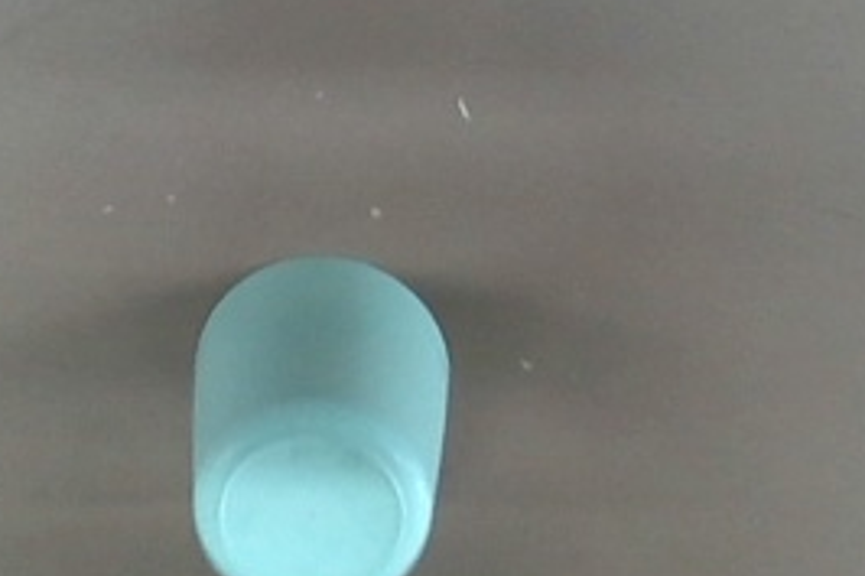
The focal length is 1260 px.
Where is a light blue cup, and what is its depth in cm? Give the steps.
Pixel: (320, 366)
Edge pixels: (193, 431), (440, 442)
Apparent size = sqrt((440 - 193)**2 + (442 - 431)**2) = 247 px
Real size ~ 6.2 cm
Distance = focal length * real size / apparent size = 1260 * 6.2 / 247 = 31.6 cm
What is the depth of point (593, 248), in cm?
36.7
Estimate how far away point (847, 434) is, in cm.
38.4
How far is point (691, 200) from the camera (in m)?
0.36
